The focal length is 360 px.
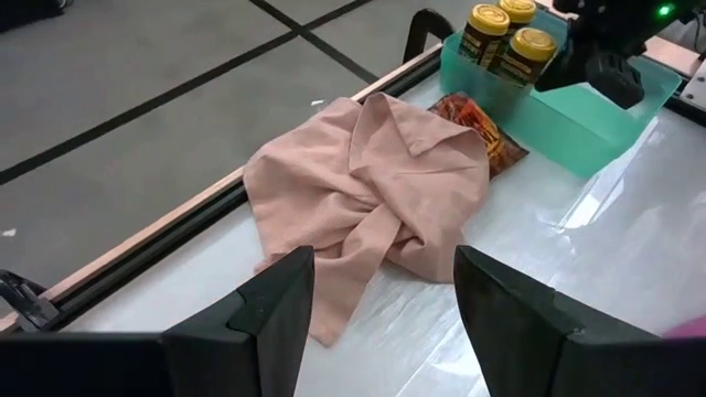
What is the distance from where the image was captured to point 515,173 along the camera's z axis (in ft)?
1.440

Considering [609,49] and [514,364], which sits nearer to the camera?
[514,364]

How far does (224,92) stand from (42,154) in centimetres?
79.9

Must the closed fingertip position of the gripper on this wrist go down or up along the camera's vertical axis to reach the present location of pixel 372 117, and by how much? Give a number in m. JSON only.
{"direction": "up", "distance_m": 0.124}

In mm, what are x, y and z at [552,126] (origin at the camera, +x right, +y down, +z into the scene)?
(235, -90, 425)

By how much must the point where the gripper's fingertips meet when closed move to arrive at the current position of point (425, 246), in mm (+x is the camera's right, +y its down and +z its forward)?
(52, 21, 209)

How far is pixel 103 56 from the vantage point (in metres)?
1.847

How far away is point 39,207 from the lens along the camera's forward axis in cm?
135.0

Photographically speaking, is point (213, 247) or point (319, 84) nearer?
point (213, 247)

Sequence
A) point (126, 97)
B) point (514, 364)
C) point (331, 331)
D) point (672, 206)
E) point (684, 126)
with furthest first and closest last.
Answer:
point (126, 97) > point (684, 126) > point (672, 206) > point (331, 331) > point (514, 364)

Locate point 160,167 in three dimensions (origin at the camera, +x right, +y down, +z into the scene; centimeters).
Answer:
(-81.2, -14.4, 147.7)

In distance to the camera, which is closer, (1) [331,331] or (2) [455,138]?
(1) [331,331]

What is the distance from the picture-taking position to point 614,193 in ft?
1.412

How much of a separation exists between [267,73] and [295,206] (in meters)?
1.625

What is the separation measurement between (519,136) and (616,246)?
0.566 ft

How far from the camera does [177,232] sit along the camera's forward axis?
1.203ft

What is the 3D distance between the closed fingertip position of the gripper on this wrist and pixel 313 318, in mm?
236

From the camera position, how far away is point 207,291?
0.341 m

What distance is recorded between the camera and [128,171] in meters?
1.457

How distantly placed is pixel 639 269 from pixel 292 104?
155.4 centimetres

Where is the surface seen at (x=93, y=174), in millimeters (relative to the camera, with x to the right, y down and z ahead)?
(-1072, -110, 1443)

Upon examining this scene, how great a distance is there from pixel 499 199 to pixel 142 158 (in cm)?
153.1

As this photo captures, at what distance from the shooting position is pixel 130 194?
1398 mm

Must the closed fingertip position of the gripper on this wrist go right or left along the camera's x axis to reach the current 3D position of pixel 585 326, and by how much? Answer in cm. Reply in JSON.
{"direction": "right", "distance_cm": 2.9}

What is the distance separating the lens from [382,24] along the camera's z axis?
2102mm

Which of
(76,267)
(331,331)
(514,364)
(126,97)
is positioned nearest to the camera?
(514,364)

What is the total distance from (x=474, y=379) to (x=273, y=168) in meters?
0.282
